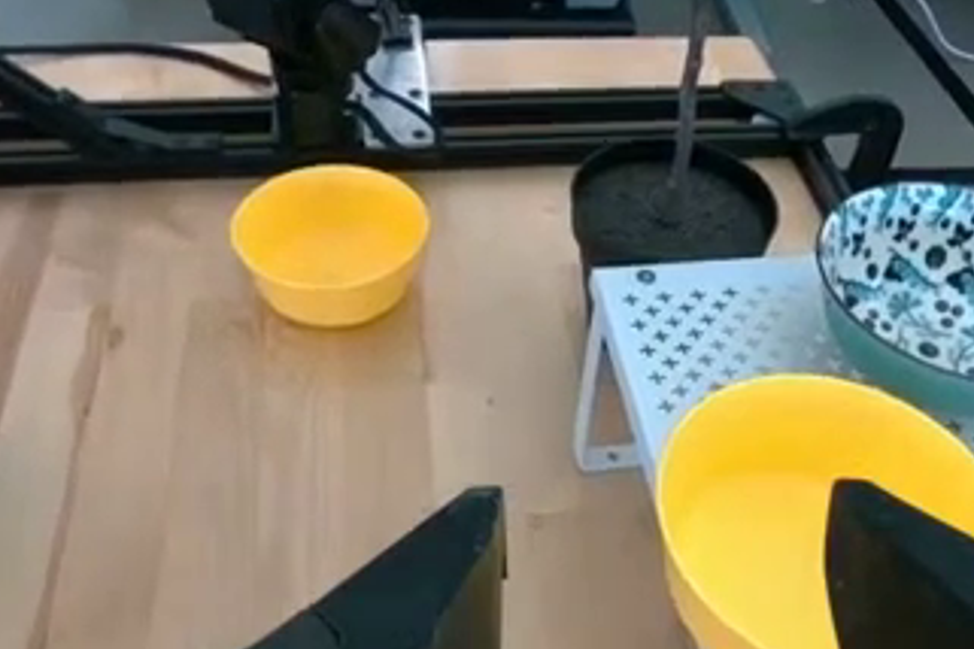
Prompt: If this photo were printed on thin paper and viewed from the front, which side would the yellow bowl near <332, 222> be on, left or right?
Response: left

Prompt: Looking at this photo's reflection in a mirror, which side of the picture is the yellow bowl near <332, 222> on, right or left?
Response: right

